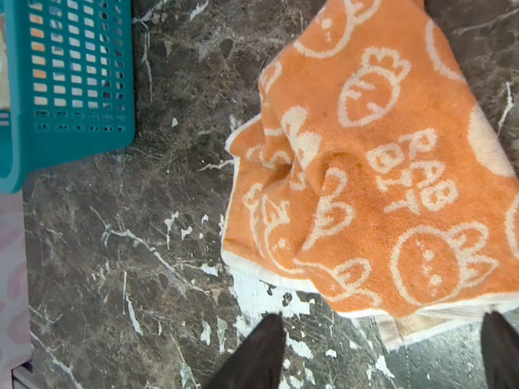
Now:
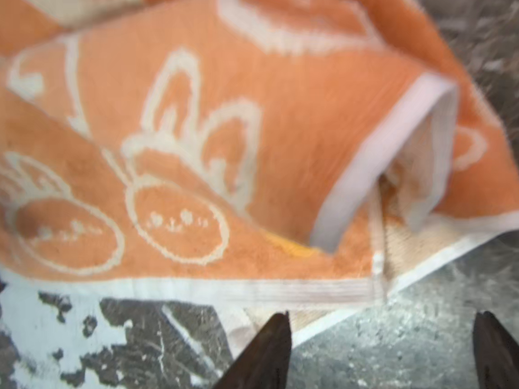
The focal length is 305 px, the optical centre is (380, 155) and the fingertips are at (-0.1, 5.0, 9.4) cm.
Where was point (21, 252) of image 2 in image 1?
[265, 253]
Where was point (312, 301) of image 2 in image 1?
[440, 307]
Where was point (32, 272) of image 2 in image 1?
[266, 266]
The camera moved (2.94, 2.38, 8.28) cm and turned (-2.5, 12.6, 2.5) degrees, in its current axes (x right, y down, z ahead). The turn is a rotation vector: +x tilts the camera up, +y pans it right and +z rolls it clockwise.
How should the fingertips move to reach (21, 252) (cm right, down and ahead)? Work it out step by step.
In image 1: (265, 253)
Lens distortion: small
Without the rotation = (265, 253) rotated by (2.5, -12.6, -2.5) degrees = (187, 256)
Shift in x = 187 - 21 = 166 px
Pixels from centre = 187 - 380 = -193 px
Depth = (focal length * move right - pixels from centre * move ahead) / shift = (305 * 2.94 - (-193) * 8.28) / 166 = (896.7 - (-1598.04)) / 166 = 2494.74 / 166 = 15.0 cm
Right of the camera ~ -17.7 cm
Down from the camera ~ 4.5 cm
Offset = (right, down, depth) - fingertips = (-17.7, 4.5, 15.0) - (-0.1, 5.0, 9.4) = (-17.6, -0.5, 5.6) cm
Between the fingers? no
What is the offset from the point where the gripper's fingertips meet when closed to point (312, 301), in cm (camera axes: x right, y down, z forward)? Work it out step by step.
In image 1: (440, 307)
Lens distortion: small
Without the rotation = (440, 307) rotated by (2.5, -12.6, -2.5) degrees = (378, 287)
Shift in x = 378 - 312 = 66 px
Pixels from centre = 378 - 380 = -2 px
Depth = (focal length * move right - pixels from centre * move ahead) / shift = (305 * 2.94 - (-2) * 8.28) / 66 = (896.7 - (-16.56)) / 66 = 913.26 / 66 = 13.8 cm
Right of the camera ~ -3.1 cm
Down from the camera ~ 6.2 cm
Offset = (right, down, depth) - fingertips = (-3.1, 6.2, 13.8) - (-0.1, 5.0, 9.4) = (-3.0, 1.2, 4.4) cm
Between the fingers? no
